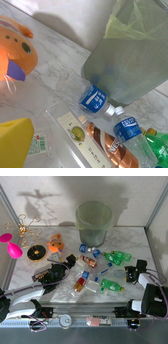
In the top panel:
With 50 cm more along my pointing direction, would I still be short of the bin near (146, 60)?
no

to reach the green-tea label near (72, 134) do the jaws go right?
no

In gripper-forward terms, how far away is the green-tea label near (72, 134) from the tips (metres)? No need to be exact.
0.09 m

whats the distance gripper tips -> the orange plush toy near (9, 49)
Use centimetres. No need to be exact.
22 cm

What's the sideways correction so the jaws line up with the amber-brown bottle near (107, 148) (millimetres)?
right 12 mm

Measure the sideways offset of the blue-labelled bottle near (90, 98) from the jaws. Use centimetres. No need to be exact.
left 3 cm

